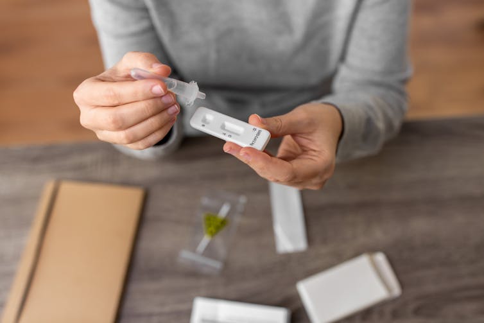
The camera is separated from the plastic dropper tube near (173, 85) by 53.0 centimeters.
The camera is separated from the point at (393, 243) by 64.4 centimeters.
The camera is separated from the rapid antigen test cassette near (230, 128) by 53.0 centimeters.
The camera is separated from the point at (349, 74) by 70.4 centimeters.
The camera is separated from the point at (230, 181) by 67.3 centimeters.
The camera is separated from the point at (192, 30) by 68.4 centimeters.
